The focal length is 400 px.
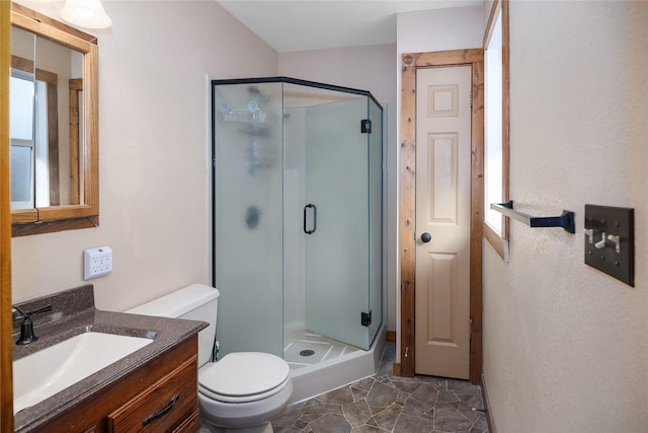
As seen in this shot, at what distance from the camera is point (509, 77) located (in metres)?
1.63

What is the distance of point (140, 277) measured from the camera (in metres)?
1.89

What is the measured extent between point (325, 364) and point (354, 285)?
683 millimetres

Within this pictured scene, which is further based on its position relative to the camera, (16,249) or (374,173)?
(374,173)

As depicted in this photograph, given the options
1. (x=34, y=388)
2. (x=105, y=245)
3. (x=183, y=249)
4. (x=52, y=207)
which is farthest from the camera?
(x=183, y=249)

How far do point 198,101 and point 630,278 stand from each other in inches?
88.8

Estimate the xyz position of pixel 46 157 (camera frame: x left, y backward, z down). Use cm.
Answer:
(99, -142, -21)

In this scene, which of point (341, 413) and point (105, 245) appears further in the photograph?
point (341, 413)

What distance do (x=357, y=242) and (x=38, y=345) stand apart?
2166mm

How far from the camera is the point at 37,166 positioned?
1.39 meters

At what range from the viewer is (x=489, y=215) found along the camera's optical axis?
240 cm

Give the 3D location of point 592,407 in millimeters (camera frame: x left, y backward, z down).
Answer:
(-498, -737, 353)

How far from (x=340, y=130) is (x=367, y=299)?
130 centimetres

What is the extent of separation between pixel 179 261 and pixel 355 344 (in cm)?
145

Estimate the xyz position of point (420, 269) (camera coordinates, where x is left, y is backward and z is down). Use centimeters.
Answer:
(-67, -276, 37)

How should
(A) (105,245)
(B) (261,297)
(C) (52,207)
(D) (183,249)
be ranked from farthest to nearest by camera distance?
(B) (261,297) → (D) (183,249) → (A) (105,245) → (C) (52,207)

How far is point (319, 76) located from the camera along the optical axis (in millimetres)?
3492

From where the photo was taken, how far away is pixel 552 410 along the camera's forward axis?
1008 mm

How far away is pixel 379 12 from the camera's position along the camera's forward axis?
8.95ft

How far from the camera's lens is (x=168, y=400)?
1.22 m

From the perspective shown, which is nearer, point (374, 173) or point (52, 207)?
point (52, 207)

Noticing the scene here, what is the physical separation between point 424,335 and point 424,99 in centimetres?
162

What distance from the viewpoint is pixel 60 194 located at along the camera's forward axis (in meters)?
1.47
